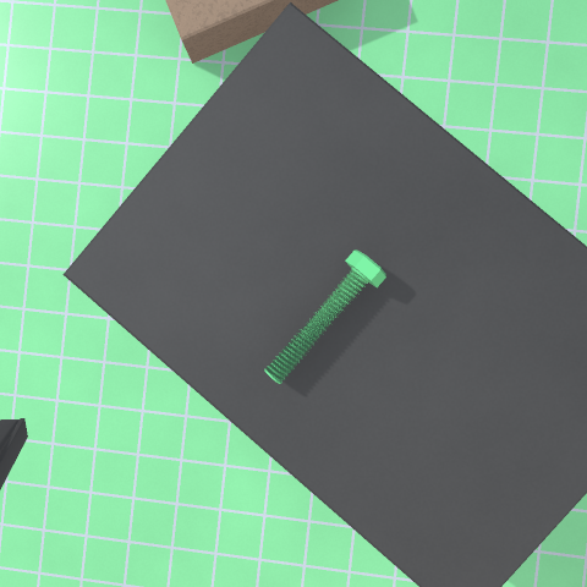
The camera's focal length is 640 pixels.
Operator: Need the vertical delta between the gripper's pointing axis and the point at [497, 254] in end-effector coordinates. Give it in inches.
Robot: up: 0.5 inches
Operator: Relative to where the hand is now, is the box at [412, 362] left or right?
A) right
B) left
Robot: A
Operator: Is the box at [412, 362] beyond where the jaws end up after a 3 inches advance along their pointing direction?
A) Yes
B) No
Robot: B
